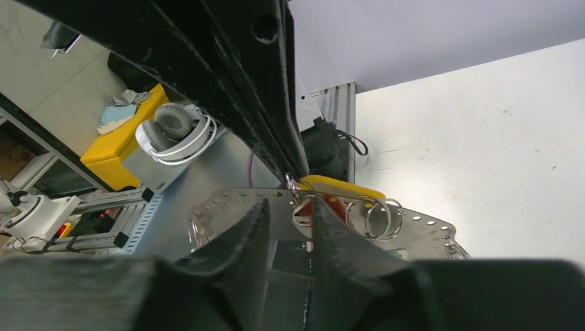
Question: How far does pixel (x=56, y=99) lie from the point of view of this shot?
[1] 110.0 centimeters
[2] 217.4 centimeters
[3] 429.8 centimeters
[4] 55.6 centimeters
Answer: [2] 217.4 centimeters

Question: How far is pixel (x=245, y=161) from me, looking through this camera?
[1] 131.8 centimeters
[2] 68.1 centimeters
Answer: [2] 68.1 centimeters

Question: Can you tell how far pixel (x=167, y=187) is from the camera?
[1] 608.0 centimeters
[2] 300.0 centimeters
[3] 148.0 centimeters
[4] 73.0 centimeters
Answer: [4] 73.0 centimeters

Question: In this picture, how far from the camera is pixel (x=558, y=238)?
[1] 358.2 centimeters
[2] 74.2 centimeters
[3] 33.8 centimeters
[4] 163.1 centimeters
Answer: [3] 33.8 centimeters

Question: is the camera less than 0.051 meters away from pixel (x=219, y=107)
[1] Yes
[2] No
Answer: [2] No

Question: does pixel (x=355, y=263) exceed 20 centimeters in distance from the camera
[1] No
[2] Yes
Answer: [1] No

